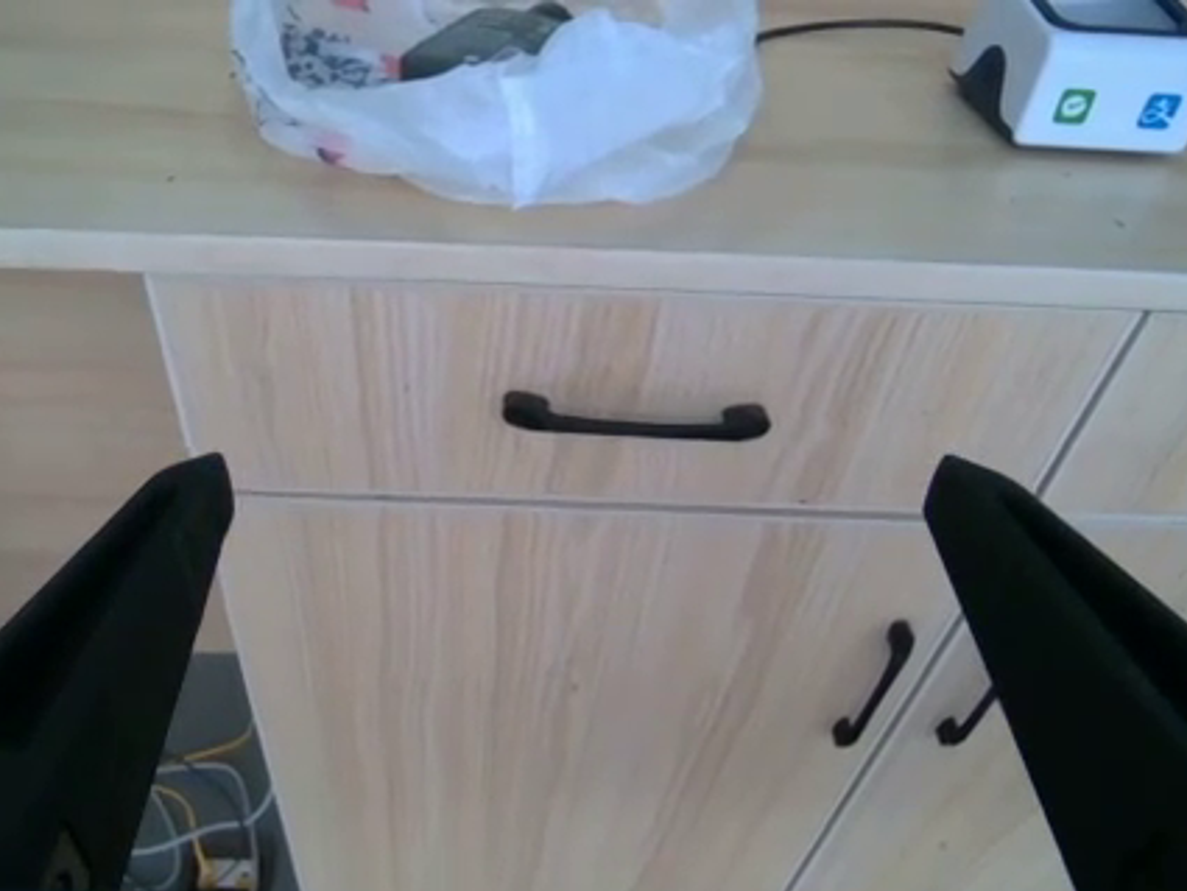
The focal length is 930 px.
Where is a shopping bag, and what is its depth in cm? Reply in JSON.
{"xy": [548, 113], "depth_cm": 35.5}
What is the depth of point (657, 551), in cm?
53.1
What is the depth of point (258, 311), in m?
0.418
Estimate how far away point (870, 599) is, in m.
0.561
